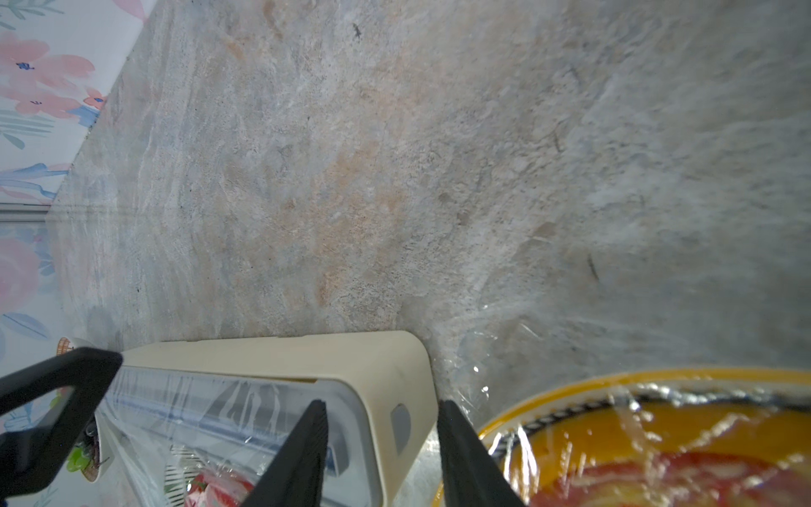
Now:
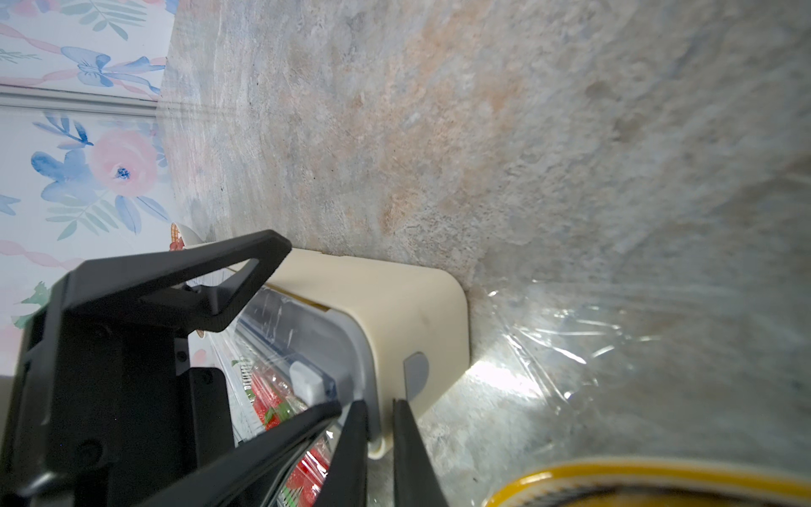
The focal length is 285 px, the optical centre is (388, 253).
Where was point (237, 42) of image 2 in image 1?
[168, 156]
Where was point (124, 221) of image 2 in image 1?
out of view
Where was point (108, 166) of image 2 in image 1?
out of view
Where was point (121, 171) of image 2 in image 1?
out of view
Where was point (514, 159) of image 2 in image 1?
[408, 239]
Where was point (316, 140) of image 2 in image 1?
[252, 235]
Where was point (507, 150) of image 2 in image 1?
[403, 234]
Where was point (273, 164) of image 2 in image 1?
[206, 259]
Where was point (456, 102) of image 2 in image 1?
[365, 205]
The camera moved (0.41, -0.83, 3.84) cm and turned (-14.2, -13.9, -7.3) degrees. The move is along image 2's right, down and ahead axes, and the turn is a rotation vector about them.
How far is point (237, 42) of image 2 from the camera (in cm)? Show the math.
In image 1: (168, 156)
Lens distortion: small, but non-square pixels can throw off triangulation
Estimated depth ≈ 25.7 cm
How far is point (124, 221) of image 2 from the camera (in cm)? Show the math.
In image 1: out of view, so can't triangulate
Estimated depth ≈ 66.1 cm
